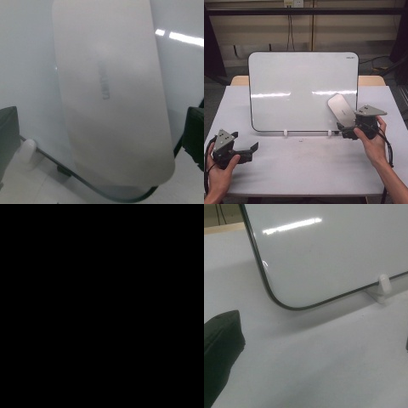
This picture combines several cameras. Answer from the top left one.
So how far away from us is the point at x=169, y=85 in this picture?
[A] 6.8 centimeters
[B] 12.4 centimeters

B

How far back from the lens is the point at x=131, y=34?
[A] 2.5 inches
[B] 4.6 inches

B

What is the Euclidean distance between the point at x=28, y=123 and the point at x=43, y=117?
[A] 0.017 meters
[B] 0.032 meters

A

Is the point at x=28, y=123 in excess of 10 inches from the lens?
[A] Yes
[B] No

B

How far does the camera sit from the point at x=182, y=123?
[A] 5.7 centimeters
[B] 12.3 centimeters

B

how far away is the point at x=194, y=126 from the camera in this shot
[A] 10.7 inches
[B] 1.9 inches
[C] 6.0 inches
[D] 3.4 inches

D

